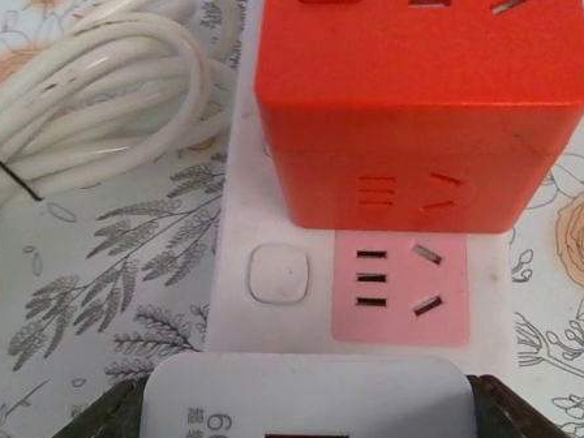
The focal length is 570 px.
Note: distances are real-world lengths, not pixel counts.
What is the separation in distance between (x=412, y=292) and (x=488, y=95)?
0.205 feet

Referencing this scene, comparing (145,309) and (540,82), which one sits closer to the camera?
(540,82)

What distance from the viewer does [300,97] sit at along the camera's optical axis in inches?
3.89

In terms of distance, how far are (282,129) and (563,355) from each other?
113mm

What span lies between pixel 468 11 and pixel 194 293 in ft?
0.391

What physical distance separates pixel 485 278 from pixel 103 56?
0.415 ft

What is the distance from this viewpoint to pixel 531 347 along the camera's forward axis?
164 millimetres

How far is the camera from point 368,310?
143 mm

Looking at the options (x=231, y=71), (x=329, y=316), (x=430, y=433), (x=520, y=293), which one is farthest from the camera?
(x=231, y=71)

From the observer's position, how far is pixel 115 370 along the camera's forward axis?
6.90 inches

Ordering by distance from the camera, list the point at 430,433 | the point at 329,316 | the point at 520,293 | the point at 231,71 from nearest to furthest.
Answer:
the point at 430,433, the point at 329,316, the point at 520,293, the point at 231,71

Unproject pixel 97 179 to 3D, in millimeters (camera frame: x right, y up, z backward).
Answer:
(-64, 13, -185)

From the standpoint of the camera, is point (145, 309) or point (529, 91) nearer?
point (529, 91)

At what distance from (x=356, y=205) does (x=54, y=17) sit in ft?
0.565

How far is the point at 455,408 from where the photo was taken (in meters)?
0.084

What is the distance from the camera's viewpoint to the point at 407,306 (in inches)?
5.59

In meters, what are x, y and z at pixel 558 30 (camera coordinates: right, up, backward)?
(0.047, 0.033, -0.098)

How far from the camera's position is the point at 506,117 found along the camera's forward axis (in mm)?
97

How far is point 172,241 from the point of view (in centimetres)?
18.9

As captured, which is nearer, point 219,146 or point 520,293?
point 520,293

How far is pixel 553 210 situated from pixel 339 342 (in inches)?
3.43

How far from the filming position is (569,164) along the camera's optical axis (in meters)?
0.183

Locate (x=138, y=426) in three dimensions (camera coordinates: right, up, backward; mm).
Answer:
(-23, -31, -86)
